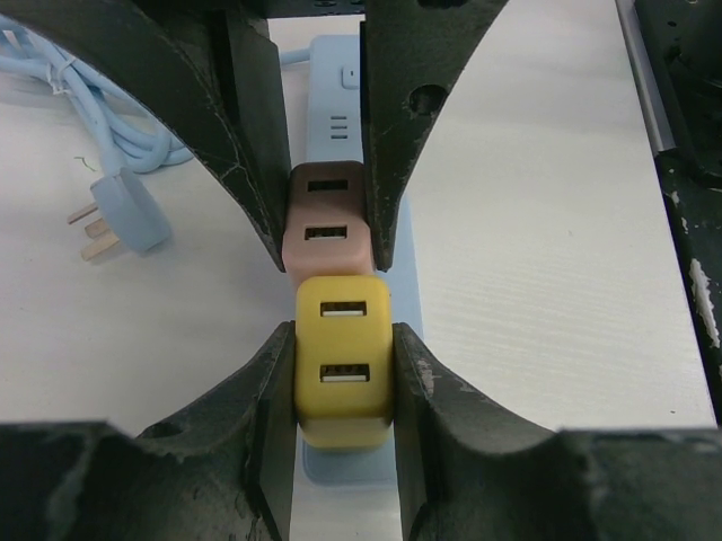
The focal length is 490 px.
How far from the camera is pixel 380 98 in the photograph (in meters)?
0.10

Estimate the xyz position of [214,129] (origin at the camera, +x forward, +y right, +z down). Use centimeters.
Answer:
(10.4, -3.2, -3.1)

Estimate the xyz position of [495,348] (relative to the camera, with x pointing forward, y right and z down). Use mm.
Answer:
(209, 57, 33)

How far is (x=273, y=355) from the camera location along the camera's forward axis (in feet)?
0.37

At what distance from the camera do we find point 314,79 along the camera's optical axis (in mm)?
274

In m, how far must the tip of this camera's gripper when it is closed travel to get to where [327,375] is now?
0.03

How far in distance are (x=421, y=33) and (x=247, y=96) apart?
0.05m

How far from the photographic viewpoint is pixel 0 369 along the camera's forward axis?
0.19 metres

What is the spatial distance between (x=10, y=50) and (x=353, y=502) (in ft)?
1.08

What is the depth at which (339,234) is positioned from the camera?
142 millimetres

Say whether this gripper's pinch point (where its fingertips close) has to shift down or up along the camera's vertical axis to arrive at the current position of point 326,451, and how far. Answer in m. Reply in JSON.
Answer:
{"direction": "down", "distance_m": 0.040}

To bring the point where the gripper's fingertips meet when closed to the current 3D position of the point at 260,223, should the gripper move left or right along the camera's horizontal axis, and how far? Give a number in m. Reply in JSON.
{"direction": "left", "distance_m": 0.024}

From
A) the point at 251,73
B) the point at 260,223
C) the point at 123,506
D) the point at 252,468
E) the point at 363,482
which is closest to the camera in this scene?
the point at 123,506

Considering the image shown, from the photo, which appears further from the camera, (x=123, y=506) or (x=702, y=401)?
(x=702, y=401)

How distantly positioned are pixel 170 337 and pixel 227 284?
0.03 meters

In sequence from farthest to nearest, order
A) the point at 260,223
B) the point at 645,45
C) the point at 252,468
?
the point at 645,45 > the point at 260,223 > the point at 252,468

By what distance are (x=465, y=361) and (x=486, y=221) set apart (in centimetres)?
7.8

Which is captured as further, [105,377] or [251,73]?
[105,377]

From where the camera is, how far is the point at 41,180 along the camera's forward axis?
9.76 inches

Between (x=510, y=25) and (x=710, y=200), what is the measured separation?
0.18 meters

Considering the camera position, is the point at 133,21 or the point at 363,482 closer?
the point at 133,21

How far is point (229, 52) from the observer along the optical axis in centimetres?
9.9

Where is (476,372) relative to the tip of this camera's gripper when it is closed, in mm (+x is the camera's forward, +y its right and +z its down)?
(53, 52, 23)

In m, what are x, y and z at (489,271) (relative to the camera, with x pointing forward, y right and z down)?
(0.230, 0.060, 0.000)

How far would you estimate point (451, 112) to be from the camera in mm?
292

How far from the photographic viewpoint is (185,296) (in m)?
0.21

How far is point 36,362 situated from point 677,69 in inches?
15.15
